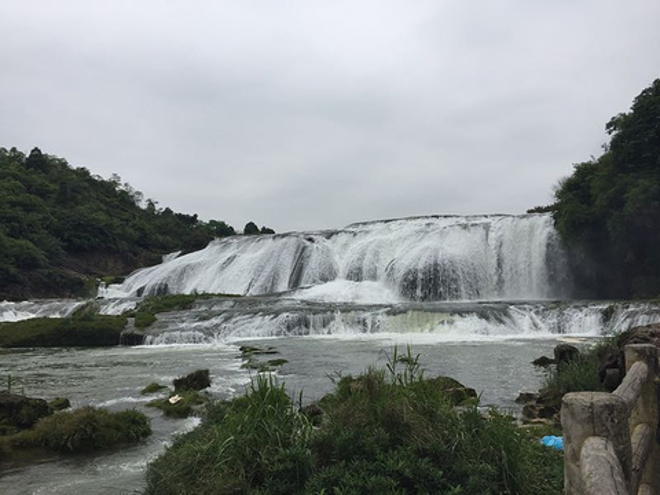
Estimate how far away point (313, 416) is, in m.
6.340
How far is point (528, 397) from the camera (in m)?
9.133
